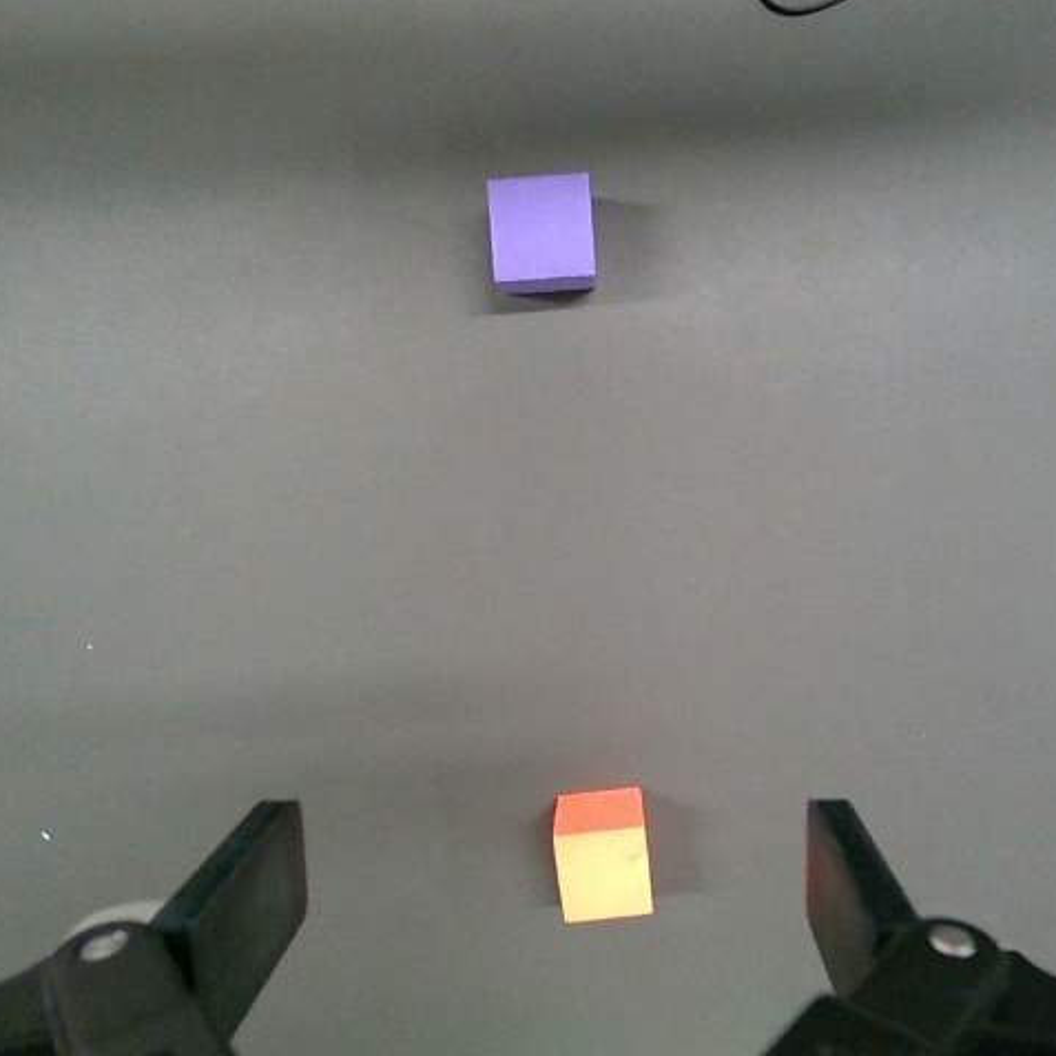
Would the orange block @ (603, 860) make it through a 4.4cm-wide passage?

No

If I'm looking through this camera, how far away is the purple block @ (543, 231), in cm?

51.1cm

